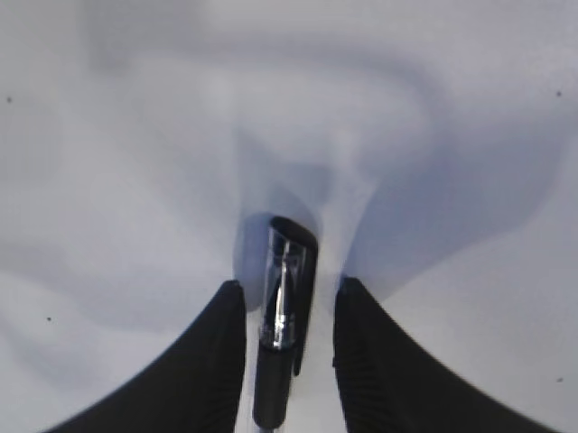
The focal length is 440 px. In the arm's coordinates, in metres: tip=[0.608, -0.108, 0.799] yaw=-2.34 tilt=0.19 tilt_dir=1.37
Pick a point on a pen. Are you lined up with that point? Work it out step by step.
Pen: pixel (282, 317)
Spot straight below the gripper: (286, 292)
Offset right in the picture ~ -0.001 m
Offset up in the picture ~ -0.002 m
Picture right, in the arm's axes = (cos(yaw), sin(yaw)) = (cos(-2.34), sin(-2.34)) = (-0.696, -0.718)
Picture up, in the arm's axes = (-sin(yaw), cos(yaw)) = (0.718, -0.696)
Move = offset right * picture right + offset up * picture up = -0.001 * (-0.696, -0.718) + (-0.002) * (0.718, -0.696) = (-0.001, 0.002) m
New position = tip + move = (0.608, -0.108) + (-0.001, 0.002) = (0.607, -0.106) m
Distance to move = sqrt((-0.001)**2 + 0.002**2) = 0.002 m
Lined up (within 0.02 m)? 0.002 < 0.02, so yes
